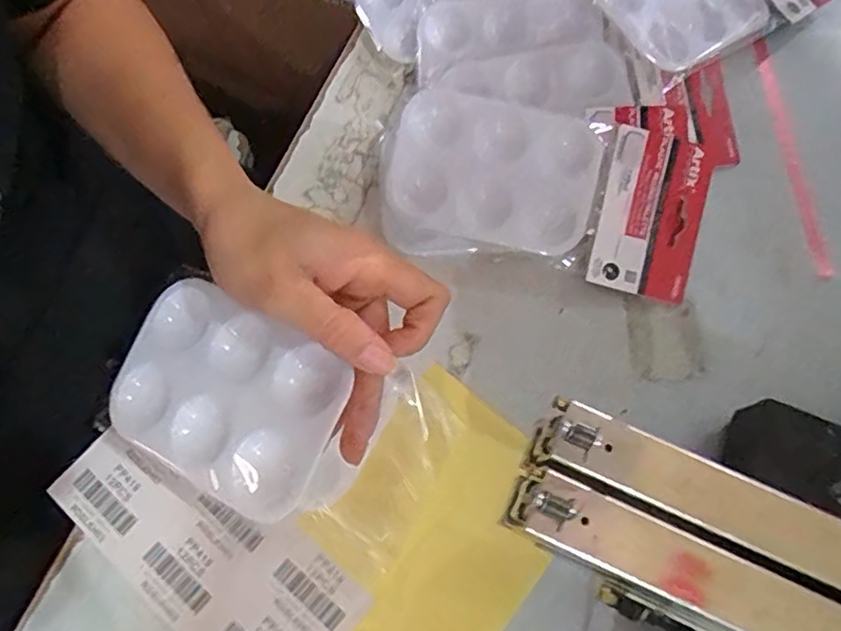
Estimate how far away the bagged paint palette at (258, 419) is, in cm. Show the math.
Edge pixels: (135, 338), (434, 468)
True size ≈ 14.8 cm
Size in the image = √((434 - 135)² + (468 - 338)²) = 326 px
Focal length ≈ 600 px
Distance = focal length × true size / size in the image = 600 × 14.8 / 326 = 27.2 cm
